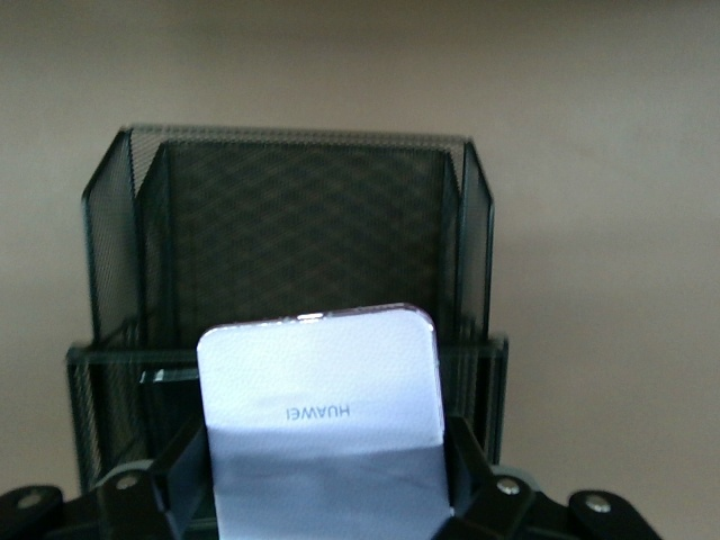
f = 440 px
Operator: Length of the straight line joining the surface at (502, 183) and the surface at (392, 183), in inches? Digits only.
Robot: 4.0
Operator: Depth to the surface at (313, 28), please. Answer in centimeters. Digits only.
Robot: 36.2
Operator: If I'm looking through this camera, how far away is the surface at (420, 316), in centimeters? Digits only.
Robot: 13.5
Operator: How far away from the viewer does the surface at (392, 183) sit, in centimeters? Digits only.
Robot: 38.5
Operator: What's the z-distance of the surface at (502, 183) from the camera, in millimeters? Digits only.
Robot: 397
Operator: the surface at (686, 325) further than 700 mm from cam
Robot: No.
